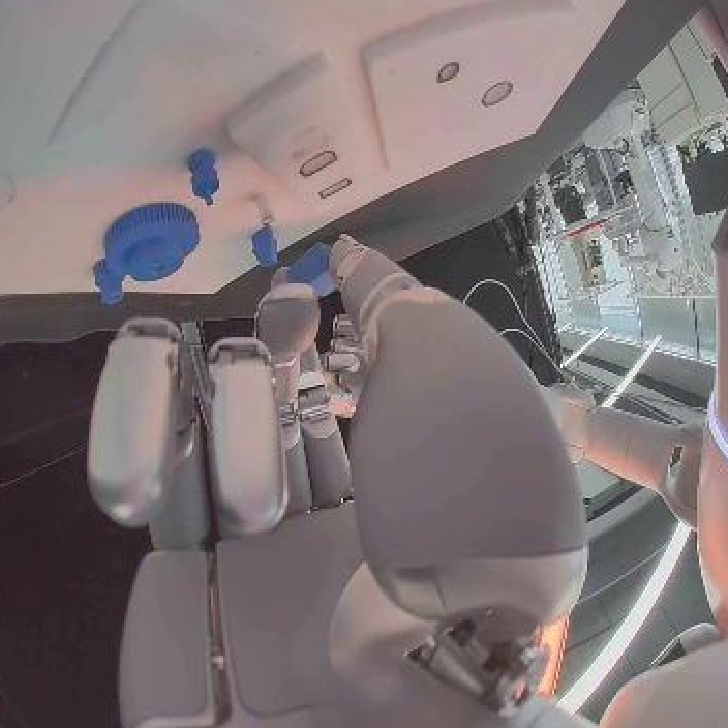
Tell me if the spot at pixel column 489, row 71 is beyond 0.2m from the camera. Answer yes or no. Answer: no
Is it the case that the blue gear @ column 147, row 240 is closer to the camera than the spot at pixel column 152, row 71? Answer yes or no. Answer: no
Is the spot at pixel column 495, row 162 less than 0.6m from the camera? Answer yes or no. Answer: yes
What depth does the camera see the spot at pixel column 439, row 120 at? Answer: Depth: 0.146m.
